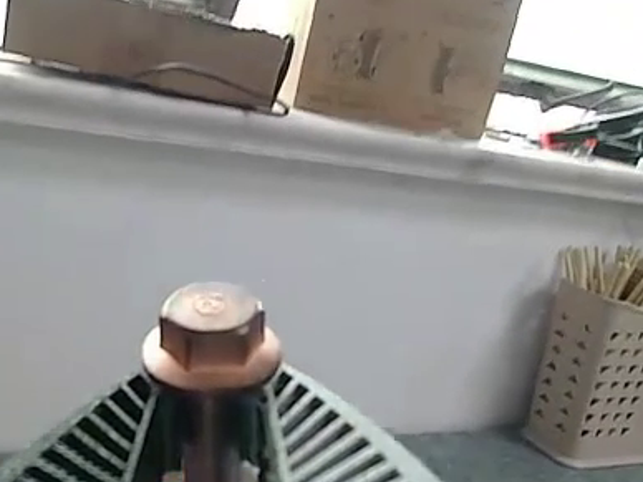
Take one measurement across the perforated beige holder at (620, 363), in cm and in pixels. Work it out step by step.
Physical size ≈ 15.6 cm
Opposite edges: (599, 465), (636, 309)
Size in the image = √((636 − 599)² + (465 − 309)²) = 160 px
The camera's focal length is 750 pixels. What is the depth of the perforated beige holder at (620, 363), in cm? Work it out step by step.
Distance from the camera = focal length × physical size / size in the image = 750 × 15.6 / 160 = 73.1 cm
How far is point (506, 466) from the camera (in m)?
0.67
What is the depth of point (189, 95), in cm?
48.9
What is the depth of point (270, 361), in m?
0.12
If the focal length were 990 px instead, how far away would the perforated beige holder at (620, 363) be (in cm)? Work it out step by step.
Distance from the camera = focal length × physical size / size in the image = 990 × 15.6 / 160 = 96.5 cm
